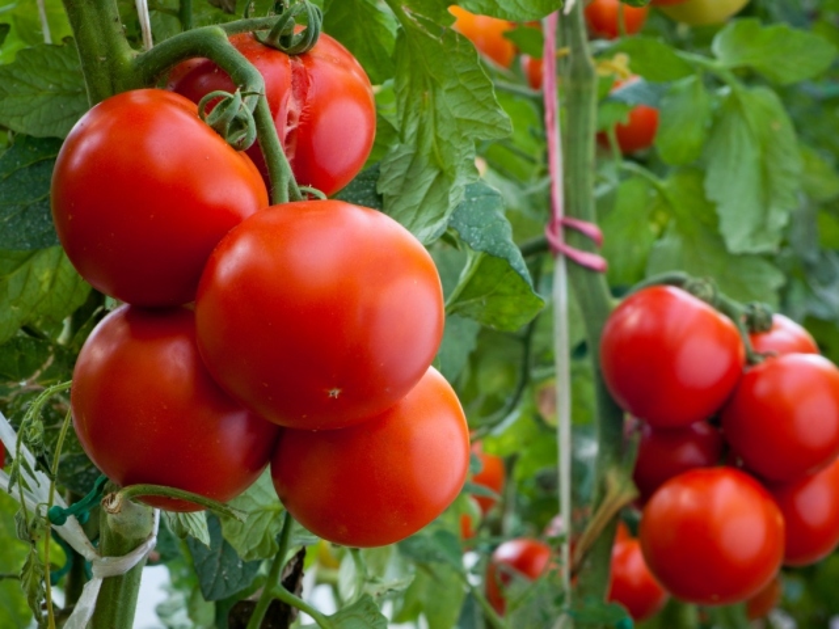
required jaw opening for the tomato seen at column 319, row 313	7 centimeters
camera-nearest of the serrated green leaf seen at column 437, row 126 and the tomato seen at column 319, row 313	the tomato
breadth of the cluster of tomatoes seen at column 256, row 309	12 centimeters
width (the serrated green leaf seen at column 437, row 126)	4 centimeters
